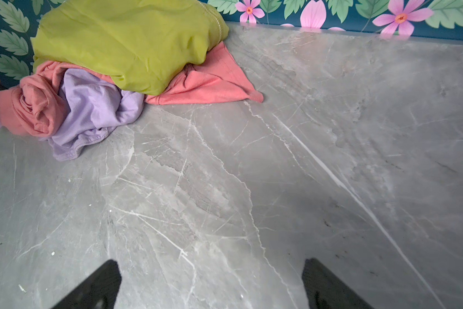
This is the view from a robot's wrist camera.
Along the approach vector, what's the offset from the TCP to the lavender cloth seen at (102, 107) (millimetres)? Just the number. 246
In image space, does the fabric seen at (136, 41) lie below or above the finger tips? above
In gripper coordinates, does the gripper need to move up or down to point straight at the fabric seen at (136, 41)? up
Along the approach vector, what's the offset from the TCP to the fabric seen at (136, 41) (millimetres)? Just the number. 264
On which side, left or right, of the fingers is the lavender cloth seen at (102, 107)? left
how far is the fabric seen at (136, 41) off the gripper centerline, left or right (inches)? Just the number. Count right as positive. -4.2
